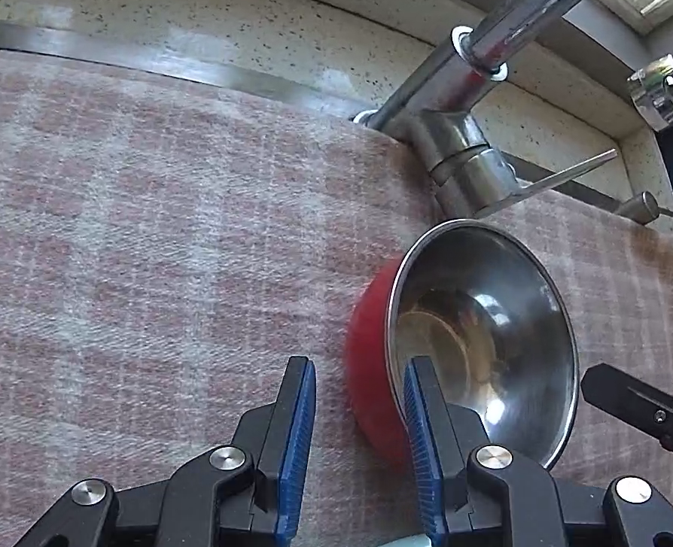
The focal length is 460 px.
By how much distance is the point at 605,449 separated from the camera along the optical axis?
0.825ft

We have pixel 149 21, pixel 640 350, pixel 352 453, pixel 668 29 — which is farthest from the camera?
pixel 668 29

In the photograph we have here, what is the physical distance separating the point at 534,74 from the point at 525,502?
1.296 ft

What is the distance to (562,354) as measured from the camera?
18.3 cm

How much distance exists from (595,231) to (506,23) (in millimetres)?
203

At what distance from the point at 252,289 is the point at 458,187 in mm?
108

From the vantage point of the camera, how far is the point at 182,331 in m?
0.166

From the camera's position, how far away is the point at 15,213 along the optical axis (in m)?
0.148

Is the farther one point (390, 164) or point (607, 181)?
point (607, 181)

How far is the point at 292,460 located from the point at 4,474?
119 millimetres

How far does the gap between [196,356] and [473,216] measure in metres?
0.141

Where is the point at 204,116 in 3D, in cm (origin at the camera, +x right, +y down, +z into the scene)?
(-6.1, -7.1, 19.8)

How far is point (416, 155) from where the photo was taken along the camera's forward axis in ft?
0.792

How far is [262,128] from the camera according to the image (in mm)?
209

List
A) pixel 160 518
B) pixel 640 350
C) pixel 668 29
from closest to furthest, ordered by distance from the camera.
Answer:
1. pixel 160 518
2. pixel 640 350
3. pixel 668 29

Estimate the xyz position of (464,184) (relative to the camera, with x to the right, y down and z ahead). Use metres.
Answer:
(0.060, -0.042, 0.213)

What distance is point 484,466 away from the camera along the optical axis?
0.249 ft

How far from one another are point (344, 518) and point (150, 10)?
0.290 m

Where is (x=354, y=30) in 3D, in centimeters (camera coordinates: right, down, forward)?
(1.2, -17.6, 30.5)

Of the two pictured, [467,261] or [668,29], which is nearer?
[467,261]

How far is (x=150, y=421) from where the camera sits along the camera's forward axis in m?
0.151

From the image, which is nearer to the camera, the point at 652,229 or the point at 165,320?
the point at 165,320

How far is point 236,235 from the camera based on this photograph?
187 millimetres
